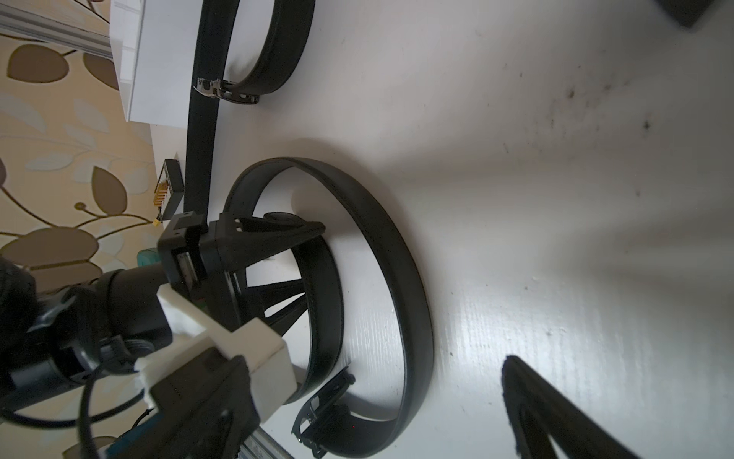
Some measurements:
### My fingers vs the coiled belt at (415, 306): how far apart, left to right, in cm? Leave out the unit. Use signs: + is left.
-2.8

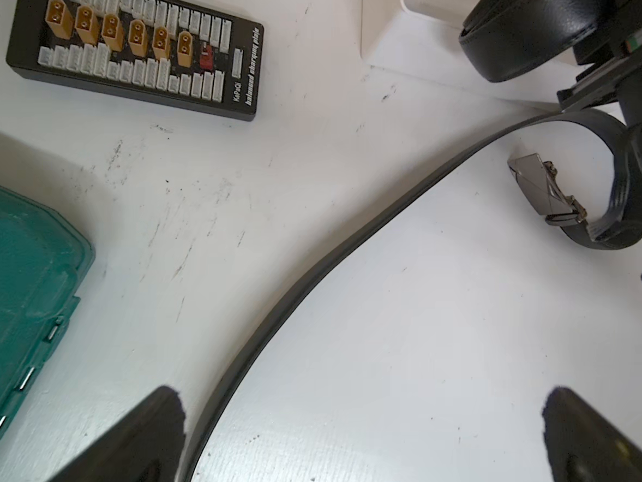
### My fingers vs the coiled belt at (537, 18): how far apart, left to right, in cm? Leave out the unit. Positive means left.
-9.8

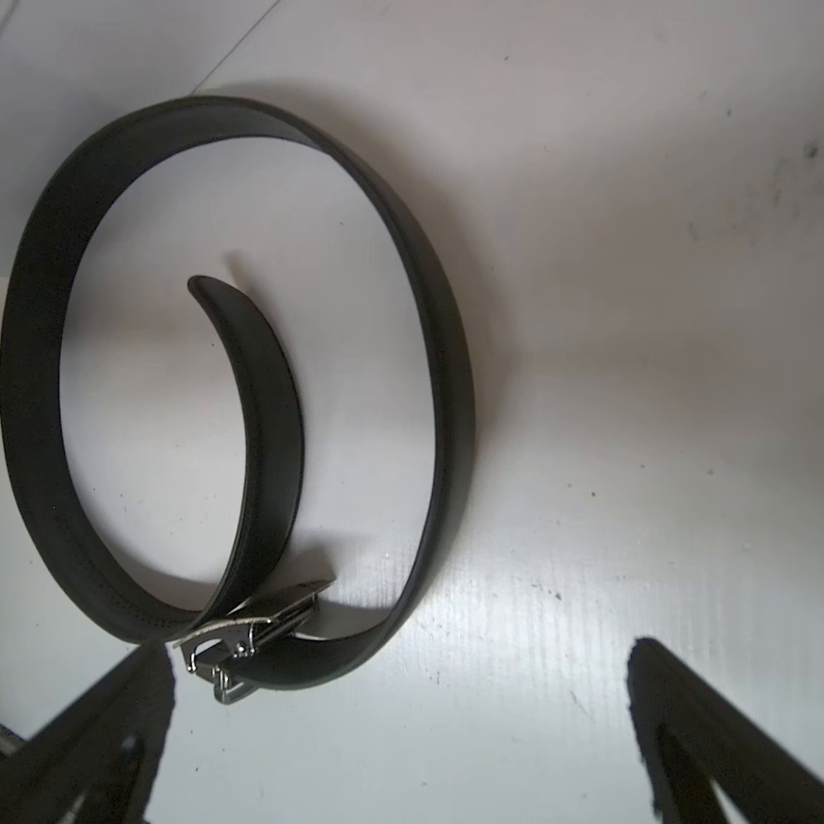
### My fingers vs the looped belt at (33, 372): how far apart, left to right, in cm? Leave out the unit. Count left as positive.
23.9

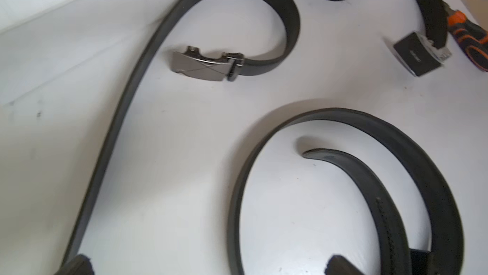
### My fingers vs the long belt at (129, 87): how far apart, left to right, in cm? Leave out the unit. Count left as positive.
8.4

